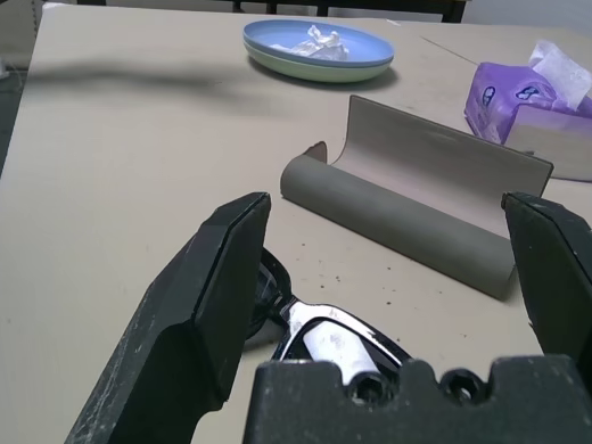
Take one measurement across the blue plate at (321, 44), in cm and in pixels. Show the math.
True size ~ 18.2 cm
Edge pixels: (243, 32), (393, 55)
Size in pixels = sqrt((393 - 243)**2 + (55 - 32)**2) = 152 px
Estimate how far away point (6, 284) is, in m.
0.195
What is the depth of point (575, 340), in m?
0.084
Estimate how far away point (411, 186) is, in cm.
33.5
